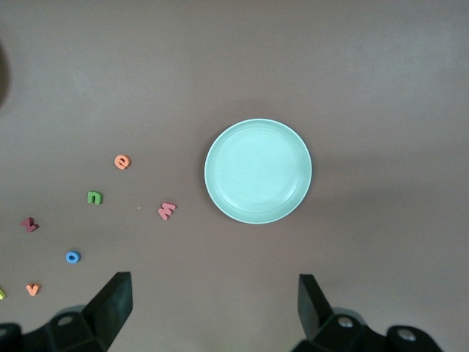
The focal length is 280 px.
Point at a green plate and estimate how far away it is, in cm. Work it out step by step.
Pixel: (258, 171)
Opposite edges: (204, 171), (311, 171)
Size in pixels = 311 - 204 = 107 px
Real size ≈ 19.8 cm
Distance from the camera = focal length * real size / size in pixels = 280 * 19.8 / 107 = 51.8 cm
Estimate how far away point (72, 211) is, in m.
0.554
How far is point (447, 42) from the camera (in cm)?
50.7
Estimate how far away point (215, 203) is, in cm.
53.1
